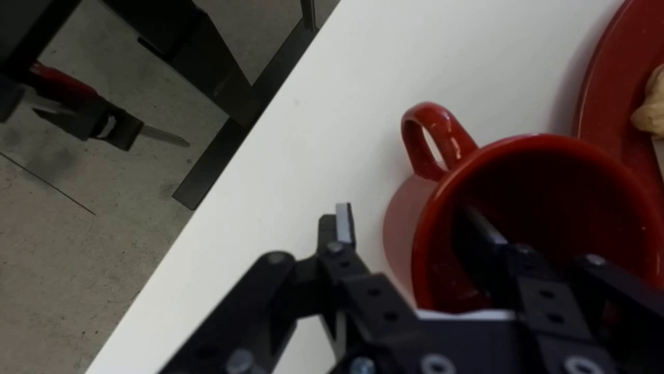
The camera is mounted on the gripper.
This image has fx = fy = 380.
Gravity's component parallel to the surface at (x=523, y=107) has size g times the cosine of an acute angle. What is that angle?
90 deg
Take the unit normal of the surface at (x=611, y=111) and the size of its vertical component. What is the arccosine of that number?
19 deg
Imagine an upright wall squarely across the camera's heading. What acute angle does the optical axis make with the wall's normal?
87 deg
